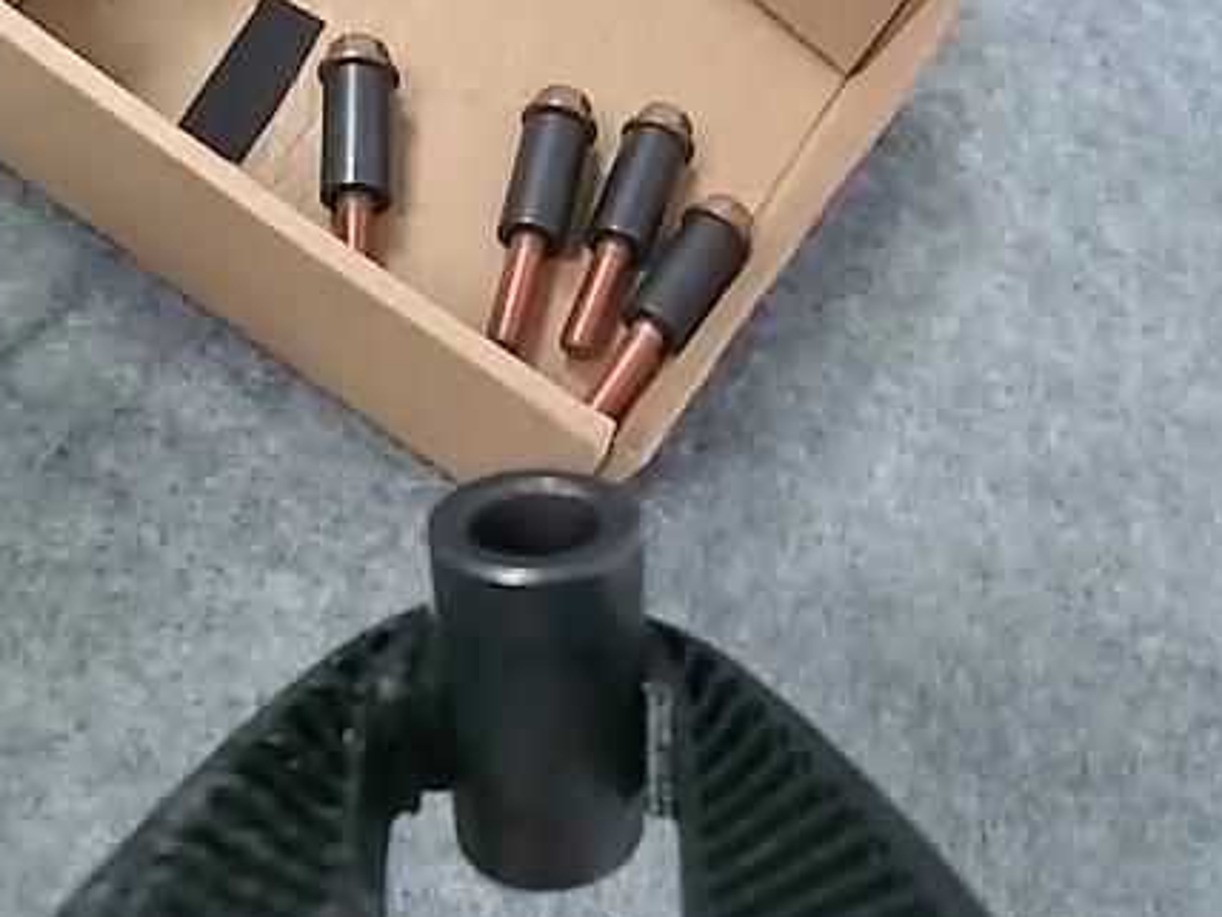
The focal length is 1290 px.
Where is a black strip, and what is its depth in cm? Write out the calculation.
Position in the image: (244, 92)
Endpoints: (223, 55), (284, 97)
Apparent span = sqrt((284 - 223)^2 + (97 - 55)^2) = 74 px
Actual span: about 1.9 cm
Depth = focal length * actual span / apparent span = 1290 * 1.9 / 74 = 33.1 cm
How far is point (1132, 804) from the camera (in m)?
0.355
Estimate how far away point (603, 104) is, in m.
0.357
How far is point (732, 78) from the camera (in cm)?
36.9
